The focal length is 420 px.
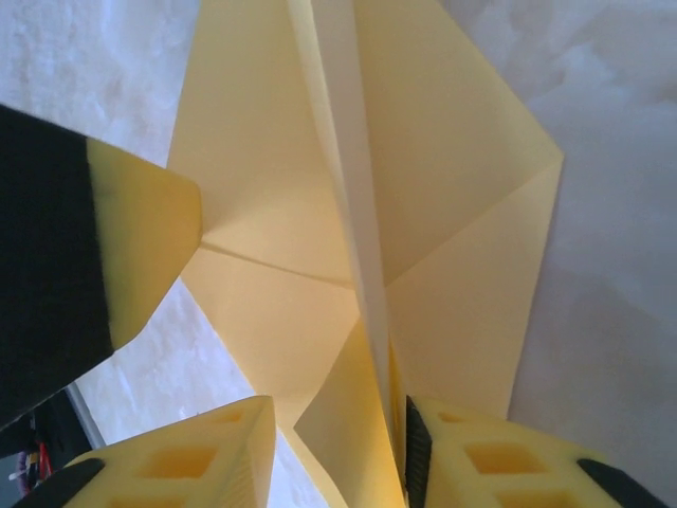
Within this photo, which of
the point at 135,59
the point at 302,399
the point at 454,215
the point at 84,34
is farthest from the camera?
the point at 84,34

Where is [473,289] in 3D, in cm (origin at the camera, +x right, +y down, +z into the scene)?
(3.2, 0.7, 9.9)

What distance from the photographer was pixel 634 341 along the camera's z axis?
79 millimetres

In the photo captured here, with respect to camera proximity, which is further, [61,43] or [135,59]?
[61,43]

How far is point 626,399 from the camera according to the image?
0.080 meters

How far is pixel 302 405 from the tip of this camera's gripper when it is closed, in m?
0.048

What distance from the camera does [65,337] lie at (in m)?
0.063

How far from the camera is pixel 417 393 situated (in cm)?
11.0

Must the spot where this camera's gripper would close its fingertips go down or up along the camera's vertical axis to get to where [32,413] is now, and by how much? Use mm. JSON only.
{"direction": "down", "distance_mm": 76}

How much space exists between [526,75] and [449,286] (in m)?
0.050

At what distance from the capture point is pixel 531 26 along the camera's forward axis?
0.087m

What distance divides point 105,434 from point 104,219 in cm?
24.6

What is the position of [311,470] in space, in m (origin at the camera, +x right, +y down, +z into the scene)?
(-0.009, 0.071, 0.138)

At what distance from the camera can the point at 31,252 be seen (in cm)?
5.8

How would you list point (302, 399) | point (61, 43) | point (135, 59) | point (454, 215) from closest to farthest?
point (454, 215)
point (302, 399)
point (135, 59)
point (61, 43)

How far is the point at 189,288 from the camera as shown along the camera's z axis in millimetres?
178

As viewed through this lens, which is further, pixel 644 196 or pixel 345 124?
pixel 345 124

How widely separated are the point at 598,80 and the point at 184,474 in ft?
0.346

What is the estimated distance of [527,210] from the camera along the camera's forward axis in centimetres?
9.0

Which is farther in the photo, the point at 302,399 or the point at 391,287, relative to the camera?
the point at 302,399

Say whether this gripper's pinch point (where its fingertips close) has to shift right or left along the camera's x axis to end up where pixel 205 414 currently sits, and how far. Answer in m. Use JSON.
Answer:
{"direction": "left", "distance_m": 0.026}

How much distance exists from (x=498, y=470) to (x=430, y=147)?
72mm

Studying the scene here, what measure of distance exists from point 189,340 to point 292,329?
0.227 ft

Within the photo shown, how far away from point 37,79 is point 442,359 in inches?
13.34

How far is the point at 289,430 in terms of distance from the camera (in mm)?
144

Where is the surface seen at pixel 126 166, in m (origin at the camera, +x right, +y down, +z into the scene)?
(-0.034, -0.015, 0.066)

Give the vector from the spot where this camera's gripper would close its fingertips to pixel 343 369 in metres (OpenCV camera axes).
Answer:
(0.001, -0.005, 0.021)
